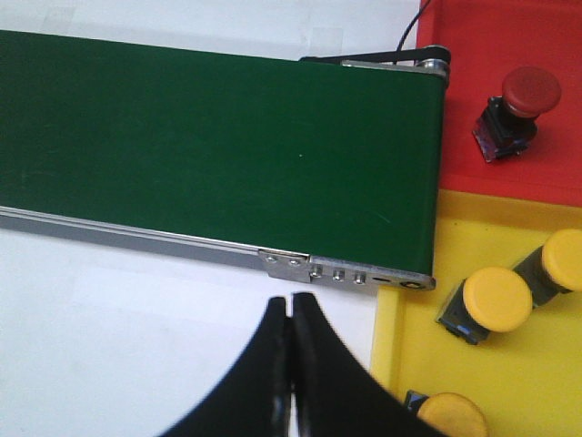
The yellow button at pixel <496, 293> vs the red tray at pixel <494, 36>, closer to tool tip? Between the yellow button at pixel <496, 293> and the red tray at pixel <494, 36>, the end effector is closest to the yellow button.
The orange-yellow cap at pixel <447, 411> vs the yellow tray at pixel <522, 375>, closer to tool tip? Between the orange-yellow cap at pixel <447, 411> and the yellow tray at pixel <522, 375>, the end effector is closest to the orange-yellow cap.
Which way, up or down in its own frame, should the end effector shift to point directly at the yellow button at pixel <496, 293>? For pointing at the yellow button at pixel <496, 293>, the required vertical shift in the end effector's frame is down.
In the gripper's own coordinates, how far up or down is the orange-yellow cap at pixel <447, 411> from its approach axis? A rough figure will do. The TCP, moving up or down in the gripper's own frame to center on the orange-yellow cap at pixel <447, 411>, needs to go 12 cm down.
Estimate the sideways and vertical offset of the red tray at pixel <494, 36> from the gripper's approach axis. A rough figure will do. To line the gripper up with the red tray at pixel <494, 36> in its own frame, it should move 18 cm right and 7 cm up.
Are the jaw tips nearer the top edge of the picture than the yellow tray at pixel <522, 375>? Yes.
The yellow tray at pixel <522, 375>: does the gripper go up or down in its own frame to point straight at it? In the gripper's own frame, the vertical direction toward the yellow tray at pixel <522, 375> is down.
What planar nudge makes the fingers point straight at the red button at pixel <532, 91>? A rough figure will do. The alignment correction needed for the red button at pixel <532, 91> in the gripper frame is 16 cm right and 4 cm up.
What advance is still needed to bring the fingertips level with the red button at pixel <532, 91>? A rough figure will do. Projected onto the approach axis, the distance from the fingertips to the red button at pixel <532, 91> comes to 22 cm.
